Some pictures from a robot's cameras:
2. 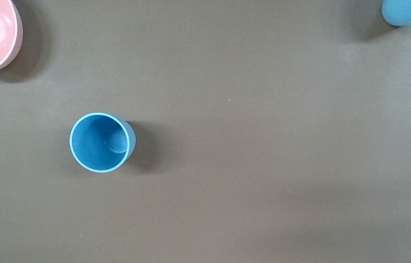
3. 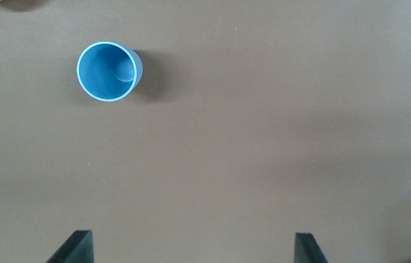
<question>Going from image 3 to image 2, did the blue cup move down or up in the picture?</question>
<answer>Down</answer>
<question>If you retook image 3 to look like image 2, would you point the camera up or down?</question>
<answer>Up</answer>
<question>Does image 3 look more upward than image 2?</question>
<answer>No</answer>
